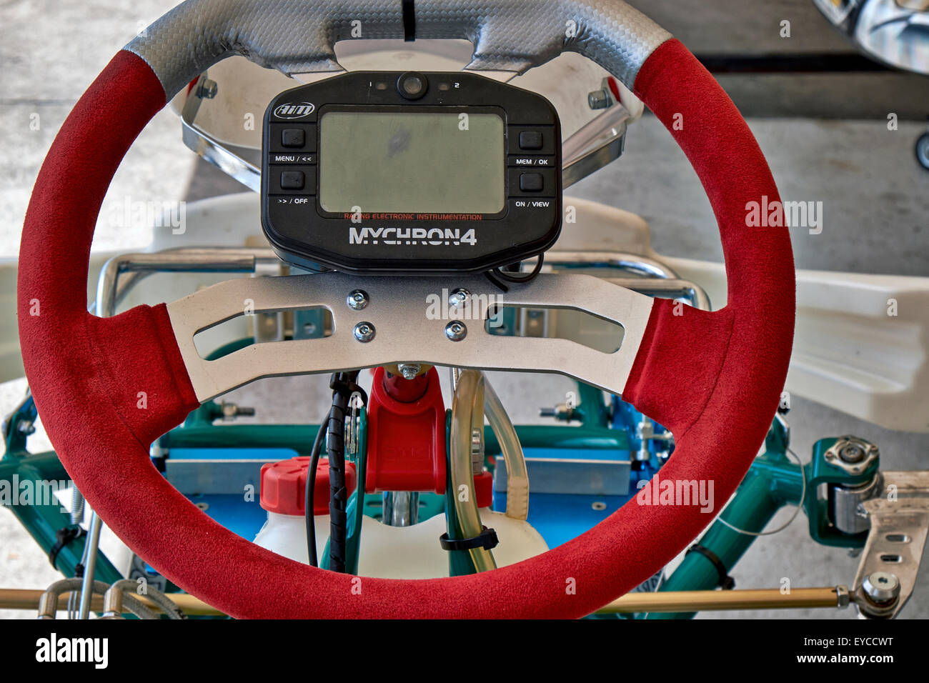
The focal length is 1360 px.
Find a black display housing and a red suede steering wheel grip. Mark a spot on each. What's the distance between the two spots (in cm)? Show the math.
Black display housing: pixel (395, 231), depth ~ 63.1 cm
Red suede steering wheel grip: pixel (157, 391), depth ~ 61.6 cm
Gap across the image ~ 13.0 cm
Depth gap = 63.1 - 61.6 = 1.5 cm
Total distance = sqrt(gap across the image**2 + depth gap**2) = sqrt(13.0**2 + 1.5**2) = 13.1 cm
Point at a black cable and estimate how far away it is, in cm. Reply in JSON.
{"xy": [335, 471], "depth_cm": 69.9}
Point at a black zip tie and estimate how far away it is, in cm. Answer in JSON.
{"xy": [472, 541], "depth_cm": 71.9}
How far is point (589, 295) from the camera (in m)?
0.658
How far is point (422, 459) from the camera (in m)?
0.754
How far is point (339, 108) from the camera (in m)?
0.640
